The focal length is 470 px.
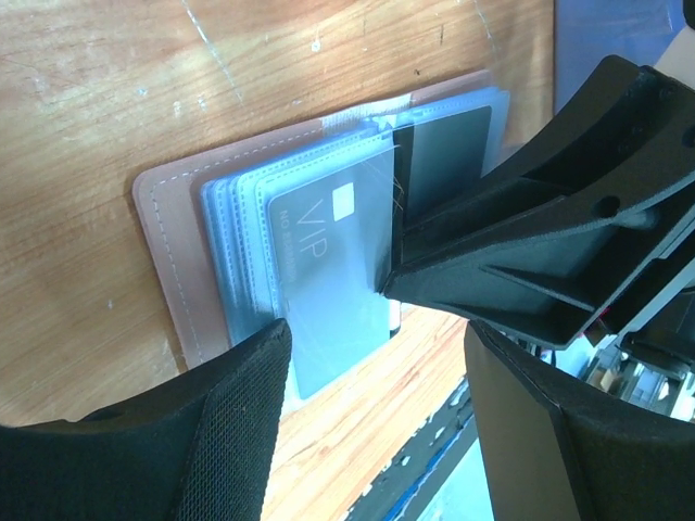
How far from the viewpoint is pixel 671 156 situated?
5.56 inches

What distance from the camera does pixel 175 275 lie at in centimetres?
12.7

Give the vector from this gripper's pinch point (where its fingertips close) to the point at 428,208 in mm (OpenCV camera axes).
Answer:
(25, -42, 47)

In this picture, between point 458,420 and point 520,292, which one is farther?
point 458,420

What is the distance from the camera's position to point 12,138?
0.302 ft

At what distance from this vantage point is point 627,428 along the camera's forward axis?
0.198 ft

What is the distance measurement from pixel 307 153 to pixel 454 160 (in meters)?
0.084

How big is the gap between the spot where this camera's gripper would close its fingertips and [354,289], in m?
0.025

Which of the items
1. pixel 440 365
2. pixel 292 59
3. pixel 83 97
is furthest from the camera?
pixel 440 365

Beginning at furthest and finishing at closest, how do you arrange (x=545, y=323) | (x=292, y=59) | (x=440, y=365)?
1. (x=440, y=365)
2. (x=545, y=323)
3. (x=292, y=59)

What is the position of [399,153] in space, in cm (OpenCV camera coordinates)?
(1.9, -3.8, 16.7)

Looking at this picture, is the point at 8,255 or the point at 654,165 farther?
the point at 654,165

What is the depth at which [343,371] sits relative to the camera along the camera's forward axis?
0.189m

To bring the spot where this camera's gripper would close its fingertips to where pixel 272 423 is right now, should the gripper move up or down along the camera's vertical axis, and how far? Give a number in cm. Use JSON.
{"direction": "down", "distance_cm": 2.4}

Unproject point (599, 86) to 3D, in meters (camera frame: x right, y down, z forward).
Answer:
(0.095, -0.066, 0.171)

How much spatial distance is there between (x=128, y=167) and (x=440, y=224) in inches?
4.44

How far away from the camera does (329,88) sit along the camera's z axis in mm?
146

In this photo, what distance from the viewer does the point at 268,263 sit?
0.136 m

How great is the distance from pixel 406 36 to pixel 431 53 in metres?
0.018

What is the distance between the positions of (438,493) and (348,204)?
339 mm

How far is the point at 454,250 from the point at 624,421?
0.106 m

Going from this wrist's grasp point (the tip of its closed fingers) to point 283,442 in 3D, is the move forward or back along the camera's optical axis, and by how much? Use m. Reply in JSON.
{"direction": "forward", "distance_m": 0.049}

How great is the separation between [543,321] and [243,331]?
12.1cm

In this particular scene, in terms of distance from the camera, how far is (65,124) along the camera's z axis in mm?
98

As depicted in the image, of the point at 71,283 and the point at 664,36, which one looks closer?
the point at 71,283

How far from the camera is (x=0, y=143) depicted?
0.091m

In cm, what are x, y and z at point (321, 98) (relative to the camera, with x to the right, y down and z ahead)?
(-0.8, -5.0, 14.5)
